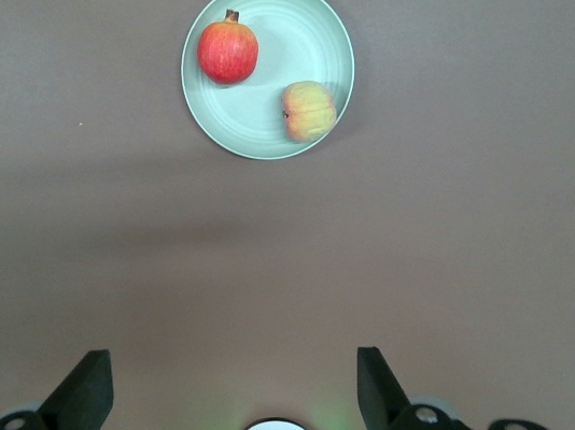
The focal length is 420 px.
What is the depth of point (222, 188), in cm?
59.2
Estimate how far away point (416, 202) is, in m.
0.58
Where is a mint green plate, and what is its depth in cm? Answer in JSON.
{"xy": [286, 37], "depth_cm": 53.9}
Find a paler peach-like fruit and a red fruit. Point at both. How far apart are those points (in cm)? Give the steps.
Paler peach-like fruit: pixel (309, 111), depth: about 50.8 cm
Red fruit: pixel (228, 51), depth: about 46.5 cm
Gap in the image plane: about 11.1 cm
Depth gap = 50.8 - 46.5 = 4.3 cm
Straight-line distance = sqrt(gap in the image plane^2 + depth gap^2) = sqrt(11.1^2 + 4.3^2) = 11.9 cm
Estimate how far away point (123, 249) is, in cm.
62.2
